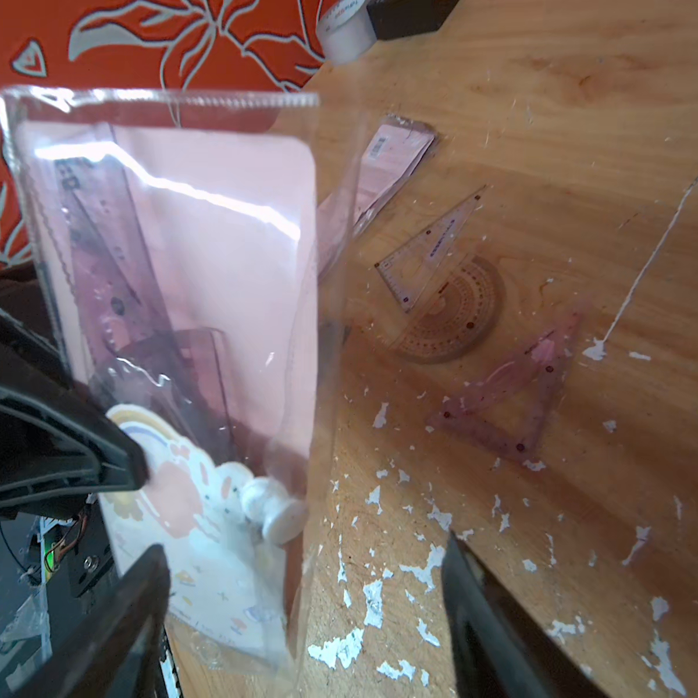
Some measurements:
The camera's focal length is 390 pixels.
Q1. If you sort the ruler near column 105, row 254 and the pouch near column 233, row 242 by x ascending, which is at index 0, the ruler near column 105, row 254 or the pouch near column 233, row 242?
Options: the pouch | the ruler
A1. the ruler

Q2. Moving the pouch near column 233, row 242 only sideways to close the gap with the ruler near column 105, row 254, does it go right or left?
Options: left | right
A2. left

